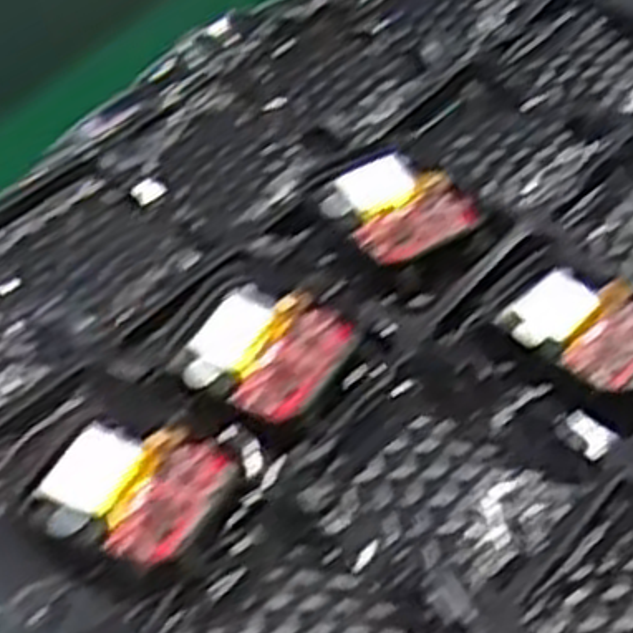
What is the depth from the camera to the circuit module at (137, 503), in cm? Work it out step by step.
Edge pixels: (56, 460), (214, 516)
Real span across the view ≈ 3.5 cm
Span in the image = √((214 − 56)² + (516 − 460)²) = 168 px
Focal length ≈ 1280 px
Depth = focal length × real span / span in the image = 1280 × 3.5 / 168 = 26.7 cm
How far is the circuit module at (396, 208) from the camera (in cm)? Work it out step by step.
Edge pixels: (359, 248), (469, 197)
Real span across the view ≈ 3.2 cm
Span in the image = √((469 − 359)² + (248 − 197)²) = 121 px
Depth = focal length × real span / span in the image = 1280 × 3.2 / 121 = 33.9 cm
